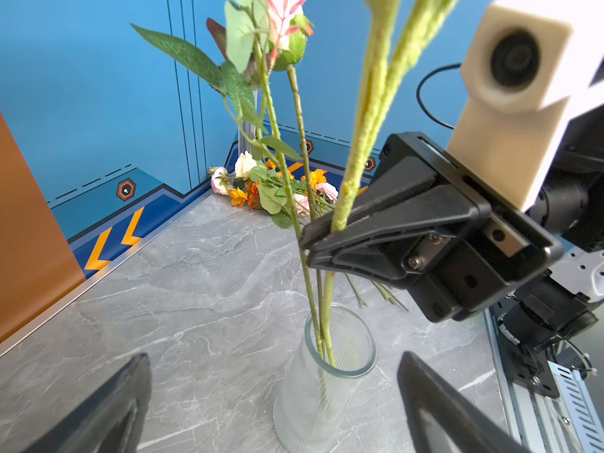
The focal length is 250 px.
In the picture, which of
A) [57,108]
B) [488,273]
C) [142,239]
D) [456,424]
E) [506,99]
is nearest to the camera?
[456,424]

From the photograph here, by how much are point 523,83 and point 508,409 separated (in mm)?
504

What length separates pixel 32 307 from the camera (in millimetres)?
395

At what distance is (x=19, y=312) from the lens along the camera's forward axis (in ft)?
1.242

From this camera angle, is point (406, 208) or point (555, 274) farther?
point (555, 274)

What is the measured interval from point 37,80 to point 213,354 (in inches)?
17.78

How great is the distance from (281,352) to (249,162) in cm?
45.8

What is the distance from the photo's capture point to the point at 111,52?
39.3cm

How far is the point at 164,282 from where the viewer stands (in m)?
0.477

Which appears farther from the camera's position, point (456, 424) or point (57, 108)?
point (57, 108)

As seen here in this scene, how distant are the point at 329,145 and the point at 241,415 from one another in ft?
2.236

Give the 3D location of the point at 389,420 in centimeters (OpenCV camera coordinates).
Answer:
(12.2, 25.8, 38.1)

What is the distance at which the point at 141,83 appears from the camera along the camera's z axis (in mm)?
462

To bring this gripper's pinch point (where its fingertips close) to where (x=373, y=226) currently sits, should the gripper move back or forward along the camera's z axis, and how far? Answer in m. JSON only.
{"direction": "forward", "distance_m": 0.035}

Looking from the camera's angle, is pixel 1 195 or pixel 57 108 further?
pixel 57 108

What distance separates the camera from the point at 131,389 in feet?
0.247

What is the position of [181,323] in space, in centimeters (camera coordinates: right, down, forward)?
(-21.1, 15.7, 42.3)

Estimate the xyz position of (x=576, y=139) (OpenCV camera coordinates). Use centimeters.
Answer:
(15.7, -4.7, 16.4)

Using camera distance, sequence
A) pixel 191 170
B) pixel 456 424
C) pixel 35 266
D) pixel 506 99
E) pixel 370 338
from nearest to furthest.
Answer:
pixel 456 424 < pixel 506 99 < pixel 370 338 < pixel 35 266 < pixel 191 170

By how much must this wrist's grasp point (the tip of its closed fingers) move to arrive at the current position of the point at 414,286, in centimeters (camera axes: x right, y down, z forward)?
(8.1, -1.4, 7.5)

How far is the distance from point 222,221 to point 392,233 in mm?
571

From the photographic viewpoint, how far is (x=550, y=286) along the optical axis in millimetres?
443

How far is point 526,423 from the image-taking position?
0.420m

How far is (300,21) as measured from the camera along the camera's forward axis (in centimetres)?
19.8

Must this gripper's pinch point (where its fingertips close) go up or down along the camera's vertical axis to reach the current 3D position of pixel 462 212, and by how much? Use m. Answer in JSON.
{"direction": "up", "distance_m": 0.056}

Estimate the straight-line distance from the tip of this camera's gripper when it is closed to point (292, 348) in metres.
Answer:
0.366

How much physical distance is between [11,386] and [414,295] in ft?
1.700
